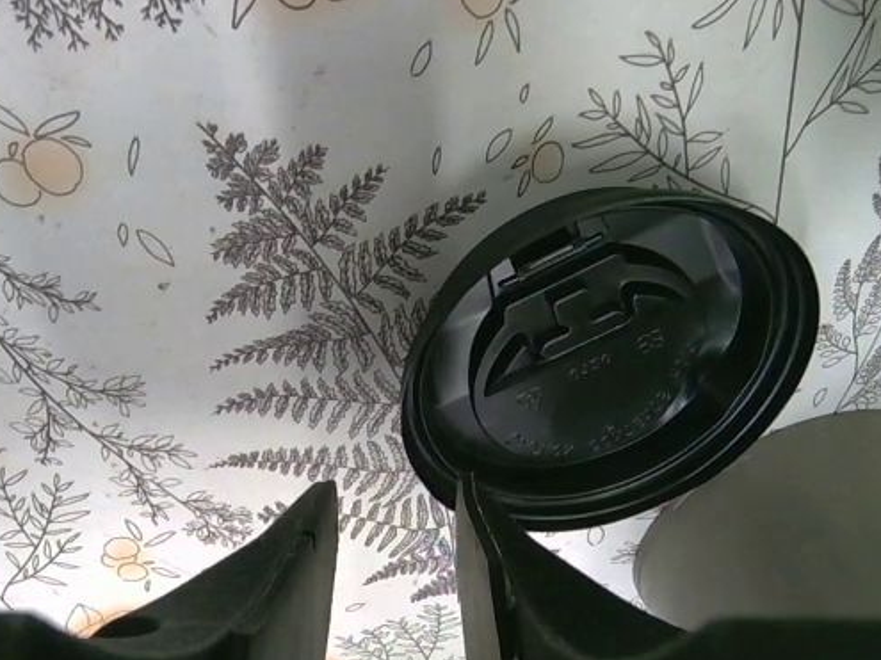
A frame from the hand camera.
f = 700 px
Operator: Need the left-right offset of the lid wrt the fingertips.
Robot: Right by 5.1 cm
